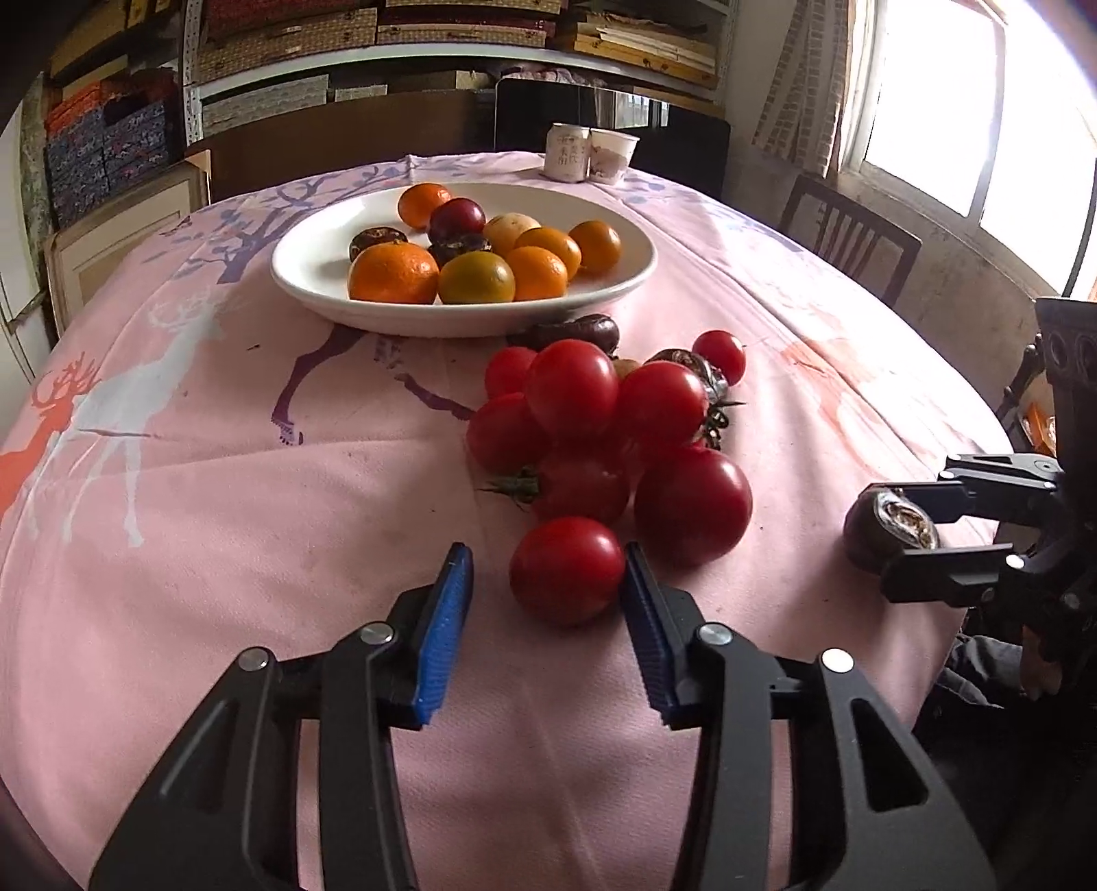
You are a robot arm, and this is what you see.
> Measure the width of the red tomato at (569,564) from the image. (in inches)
1.2 inches
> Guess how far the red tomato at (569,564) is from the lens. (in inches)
4.0 inches
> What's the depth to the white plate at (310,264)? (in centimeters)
23.7 centimeters
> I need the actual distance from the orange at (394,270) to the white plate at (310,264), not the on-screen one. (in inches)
4.7 inches
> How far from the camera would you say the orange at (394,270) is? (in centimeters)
17.3 centimeters
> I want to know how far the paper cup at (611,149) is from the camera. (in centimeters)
49.9 centimeters
